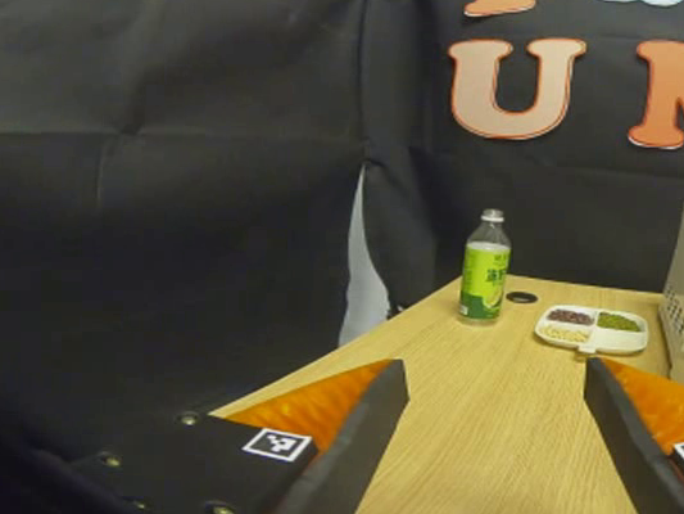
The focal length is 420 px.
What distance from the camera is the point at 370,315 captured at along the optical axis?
1.268m

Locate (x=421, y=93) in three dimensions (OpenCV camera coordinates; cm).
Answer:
(19.8, -51.2, 103.9)

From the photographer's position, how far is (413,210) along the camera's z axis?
43.81 inches

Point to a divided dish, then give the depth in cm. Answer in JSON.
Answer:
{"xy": [590, 329], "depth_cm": 51.1}

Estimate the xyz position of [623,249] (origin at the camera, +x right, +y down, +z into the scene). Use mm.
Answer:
(617, -3, 757)

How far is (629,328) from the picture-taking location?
1.659 feet

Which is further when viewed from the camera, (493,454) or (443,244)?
(443,244)

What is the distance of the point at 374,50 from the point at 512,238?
0.705m

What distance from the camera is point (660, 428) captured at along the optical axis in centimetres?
8.3

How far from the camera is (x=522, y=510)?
0.771 feet

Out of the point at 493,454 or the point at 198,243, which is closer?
the point at 493,454

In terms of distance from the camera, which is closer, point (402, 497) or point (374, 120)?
point (402, 497)

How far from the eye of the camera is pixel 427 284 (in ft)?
3.811

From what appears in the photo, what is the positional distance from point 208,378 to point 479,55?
41.61 inches

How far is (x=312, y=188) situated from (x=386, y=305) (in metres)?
0.470

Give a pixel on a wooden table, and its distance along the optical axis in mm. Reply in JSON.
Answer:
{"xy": [493, 455], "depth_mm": 306}

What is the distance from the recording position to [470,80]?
0.871 m

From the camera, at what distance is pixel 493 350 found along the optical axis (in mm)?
499

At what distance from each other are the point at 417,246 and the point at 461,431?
2.713 feet

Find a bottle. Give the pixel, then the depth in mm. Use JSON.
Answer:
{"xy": [484, 285], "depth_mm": 520}
